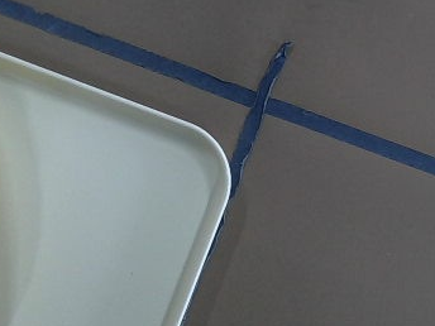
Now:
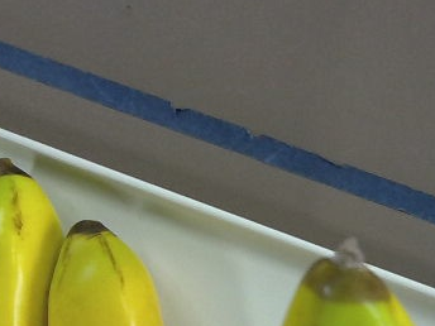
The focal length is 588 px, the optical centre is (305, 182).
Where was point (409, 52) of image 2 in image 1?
out of view
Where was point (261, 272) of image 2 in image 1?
[40, 102]
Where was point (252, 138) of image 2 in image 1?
[38, 14]
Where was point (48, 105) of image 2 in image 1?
out of view
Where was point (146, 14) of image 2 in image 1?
out of view
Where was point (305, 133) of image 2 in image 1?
[74, 12]
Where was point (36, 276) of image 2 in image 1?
out of view
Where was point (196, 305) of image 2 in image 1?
out of view
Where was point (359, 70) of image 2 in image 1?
out of view
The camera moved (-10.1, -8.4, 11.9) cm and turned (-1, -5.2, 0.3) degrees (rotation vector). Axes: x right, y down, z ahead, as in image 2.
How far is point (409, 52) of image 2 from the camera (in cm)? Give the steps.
In image 1: out of view, so can't triangulate
Estimated depth ≈ 22.6 cm
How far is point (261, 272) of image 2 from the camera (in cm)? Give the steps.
In image 1: (40, 102)
Lens distortion: small
Corrected for the turn = (40, 102) rotated by (1, 5.2, -0.3) degrees = (101, 96)
Parallax in y = 96 - 272 = -176 px
Pixels from centre = 96 - 182 = -86 px
Depth = (focal length · move down - pixels from centre · move ahead) / parallax = (588 · (-8.4) - (-86) · 11.9) / (-176) = (-4939.2 - (-1023.4)) / (-176) = -3915.8 / (-176) = 22.2 cm
